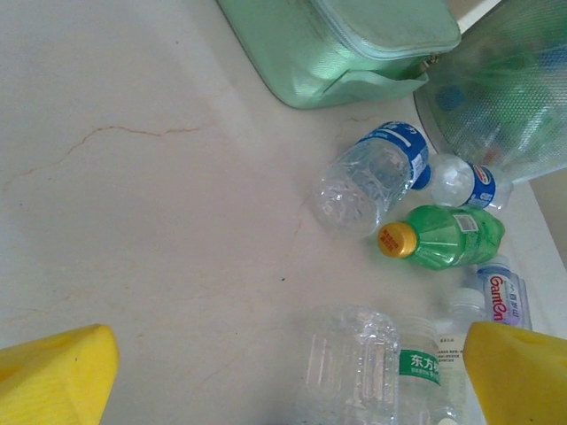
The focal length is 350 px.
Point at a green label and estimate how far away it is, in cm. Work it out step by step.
Pixel: (416, 363)
Endpoints: (418, 376), (423, 353)
Apparent span = sqrt((423 - 418)^2 + (376 - 353)^2) = 24 px
Real span ≈ 1.7 cm
Distance from the camera = focal length * real span / apparent span = 350 * 1.7 / 24 = 24.8 cm
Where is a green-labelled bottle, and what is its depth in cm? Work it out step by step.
Pixel: (439, 238)
Endpoints: (441, 206), (441, 269)
Apparent span = 269 - 206 = 63 px
Real span ≈ 5.7 cm
Distance from the camera = focal length * real span / apparent span = 350 * 5.7 / 63 = 31.7 cm
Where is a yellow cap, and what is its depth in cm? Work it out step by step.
Pixel: (396, 236)
Endpoints: (377, 239), (416, 239)
Apparent span = 416 - 377 = 39 px
Real span ≈ 3.1 cm
Distance from the camera = focal length * real span / apparent span = 350 * 3.1 / 39 = 27.8 cm
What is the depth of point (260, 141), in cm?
29.1
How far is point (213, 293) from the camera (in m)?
0.221
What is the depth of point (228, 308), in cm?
22.4
